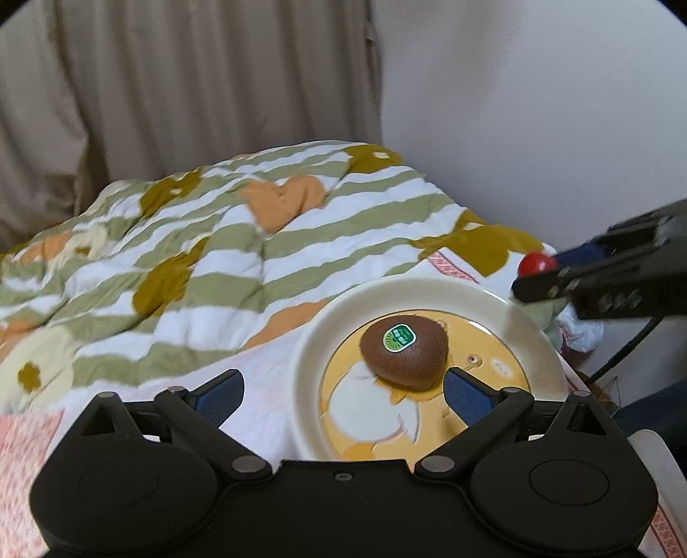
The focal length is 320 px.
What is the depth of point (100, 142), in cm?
80.1
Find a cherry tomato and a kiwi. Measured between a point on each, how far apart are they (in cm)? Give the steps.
Cherry tomato: pixel (535, 262), depth ≈ 18.2 cm
Kiwi: pixel (404, 349), depth ≈ 20.4 cm
Difference in the image plane ≈ 10.3 cm
Depth difference = 20.4 − 18.2 = 2.2 cm
Total distance = √(difference in the image plane² + depth difference²) = √(10.3² + 2.2²) = 10.5 cm
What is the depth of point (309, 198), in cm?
75.9
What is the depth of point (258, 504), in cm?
4.9
